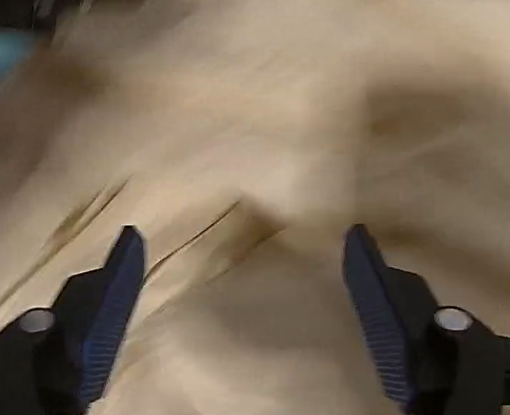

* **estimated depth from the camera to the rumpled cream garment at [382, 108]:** 21.4 centimeters
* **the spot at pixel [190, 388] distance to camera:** 18.5 centimeters
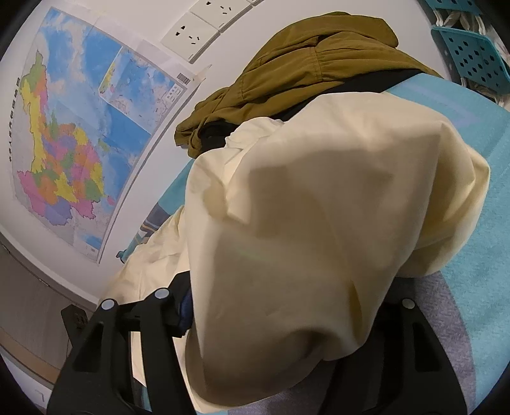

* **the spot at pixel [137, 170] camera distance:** 44.8 centimeters
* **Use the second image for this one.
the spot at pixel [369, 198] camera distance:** 6.5 centimeters
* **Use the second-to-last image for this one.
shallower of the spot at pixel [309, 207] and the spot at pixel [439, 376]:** the spot at pixel [439, 376]
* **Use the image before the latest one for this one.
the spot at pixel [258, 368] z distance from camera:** 18.3 centimeters
